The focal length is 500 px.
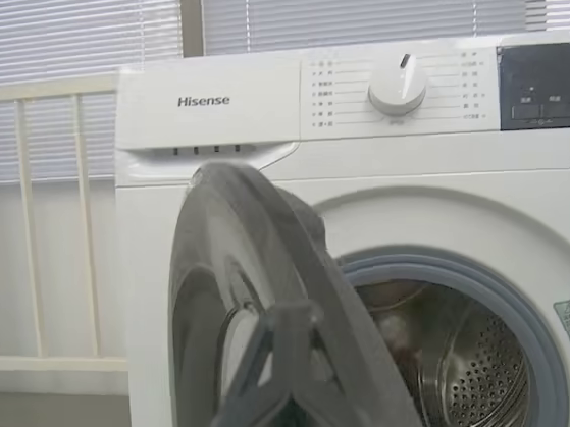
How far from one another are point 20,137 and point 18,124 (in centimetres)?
3.6

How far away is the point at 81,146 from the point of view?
1.536 meters

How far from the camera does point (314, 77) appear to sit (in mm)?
529

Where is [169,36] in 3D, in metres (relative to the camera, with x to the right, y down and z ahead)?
(-0.356, -0.548, 1.634)

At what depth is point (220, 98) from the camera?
1.800 feet

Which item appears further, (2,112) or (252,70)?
(2,112)

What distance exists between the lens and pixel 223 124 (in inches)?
21.36

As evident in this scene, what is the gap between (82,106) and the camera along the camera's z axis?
1543mm

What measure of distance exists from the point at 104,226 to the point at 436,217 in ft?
4.136

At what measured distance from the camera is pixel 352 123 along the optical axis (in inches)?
20.18

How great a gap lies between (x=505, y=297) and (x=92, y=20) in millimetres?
1619

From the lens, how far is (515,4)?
4.774ft

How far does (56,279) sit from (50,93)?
569mm

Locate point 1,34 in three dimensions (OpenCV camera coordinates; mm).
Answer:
(-942, -594, 1752)

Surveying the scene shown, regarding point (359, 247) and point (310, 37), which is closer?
point (359, 247)

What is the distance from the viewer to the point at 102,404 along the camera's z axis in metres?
1.600

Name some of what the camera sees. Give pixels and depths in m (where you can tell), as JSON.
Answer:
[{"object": "machine", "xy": [429, 171], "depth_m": 0.493}, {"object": "door", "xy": [227, 282]}]
